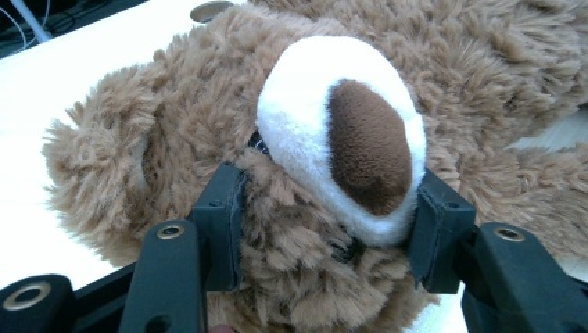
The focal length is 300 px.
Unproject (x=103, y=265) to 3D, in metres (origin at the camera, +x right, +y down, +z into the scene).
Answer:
(-0.097, 0.050, 0.151)

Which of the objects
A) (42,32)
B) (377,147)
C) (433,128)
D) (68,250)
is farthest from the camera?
(42,32)

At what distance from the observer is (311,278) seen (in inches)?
3.58

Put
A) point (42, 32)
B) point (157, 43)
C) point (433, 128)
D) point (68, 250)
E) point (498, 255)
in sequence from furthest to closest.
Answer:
point (42, 32), point (157, 43), point (68, 250), point (433, 128), point (498, 255)

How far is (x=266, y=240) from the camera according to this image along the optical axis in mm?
90

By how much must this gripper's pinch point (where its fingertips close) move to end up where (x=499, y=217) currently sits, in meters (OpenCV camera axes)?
(0.081, 0.015, 0.018)

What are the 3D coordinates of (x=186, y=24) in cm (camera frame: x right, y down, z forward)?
(-10.7, -14.2, 29.8)

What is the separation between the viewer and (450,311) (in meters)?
0.129

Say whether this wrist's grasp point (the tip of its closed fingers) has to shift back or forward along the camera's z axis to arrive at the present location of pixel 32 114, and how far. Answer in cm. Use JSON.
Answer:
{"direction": "forward", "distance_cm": 11.2}

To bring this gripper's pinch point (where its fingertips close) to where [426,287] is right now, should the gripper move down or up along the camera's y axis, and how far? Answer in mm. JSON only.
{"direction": "down", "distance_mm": 26}

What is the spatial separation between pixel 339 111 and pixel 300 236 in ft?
0.123

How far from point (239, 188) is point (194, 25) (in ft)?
0.873

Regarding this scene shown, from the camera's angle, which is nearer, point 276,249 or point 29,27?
point 276,249

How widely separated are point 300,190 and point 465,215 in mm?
44

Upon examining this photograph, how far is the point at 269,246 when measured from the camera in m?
0.089

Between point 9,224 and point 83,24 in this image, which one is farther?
point 83,24

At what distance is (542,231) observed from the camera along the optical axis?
0.443 feet

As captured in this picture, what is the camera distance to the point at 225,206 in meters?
0.077

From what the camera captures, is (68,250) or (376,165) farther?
(68,250)

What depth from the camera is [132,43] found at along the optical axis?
28.2 centimetres

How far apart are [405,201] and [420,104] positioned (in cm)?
7.0

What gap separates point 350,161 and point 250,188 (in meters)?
0.032

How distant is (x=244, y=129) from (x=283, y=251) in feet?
0.134

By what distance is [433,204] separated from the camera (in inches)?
3.10

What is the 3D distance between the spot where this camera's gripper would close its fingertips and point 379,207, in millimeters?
32

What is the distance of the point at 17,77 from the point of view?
25.7cm

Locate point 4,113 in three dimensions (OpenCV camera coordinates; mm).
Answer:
(-220, -41, 227)
